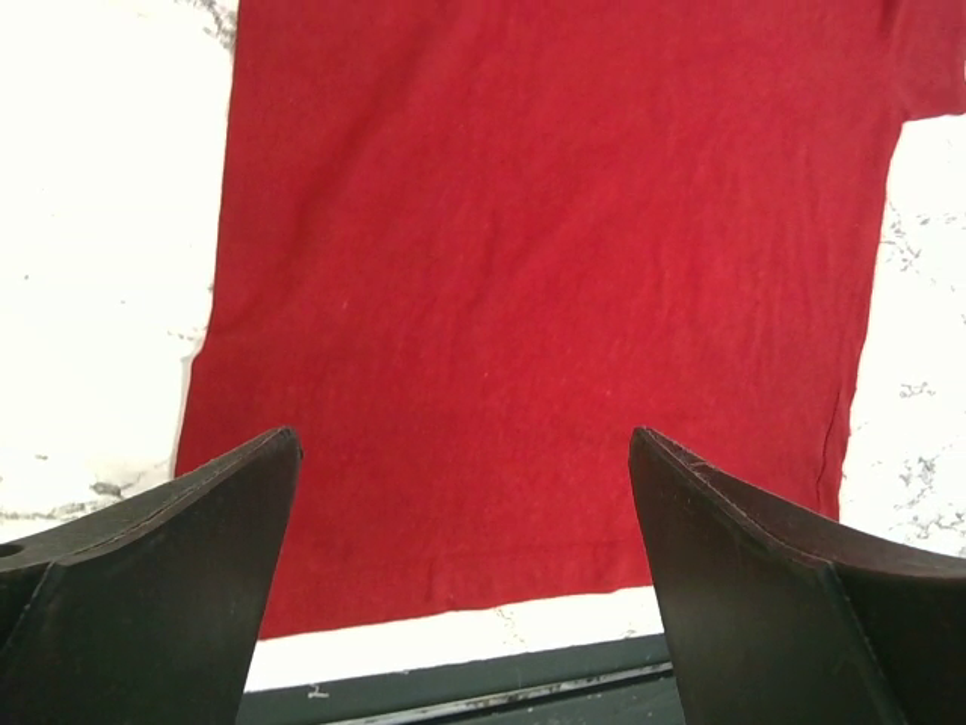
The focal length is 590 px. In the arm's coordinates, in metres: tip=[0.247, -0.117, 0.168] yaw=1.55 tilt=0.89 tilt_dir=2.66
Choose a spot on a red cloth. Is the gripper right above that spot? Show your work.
Red cloth: pixel (529, 230)
Going straight down, the gripper lands at: (319, 381)
Gap right in the image ≈ 0.116 m
Gap up in the image ≈ 0.077 m
Image right, in the arm's axes = (cos(yaw), sin(yaw)) = (cos(1.55), sin(1.55)) = (0.021, 1.000)
Image up, in the arm's axes = (-sin(yaw), cos(yaw)) = (-1.000, 0.021)
Move = gap right × image right + gap up × image up = 0.116 × (0.021, 1.000) + 0.077 × (-1.000, 0.021) = (-0.075, 0.118) m
New position = tip + move = (0.247, -0.117) + (-0.075, 0.118) = (0.172, 0.001) m
Distance to move = √((-0.075)² + 0.118²) = 0.140 m
Lined up (within 0.02 m)? 0.140 ≥ 0.02, so no
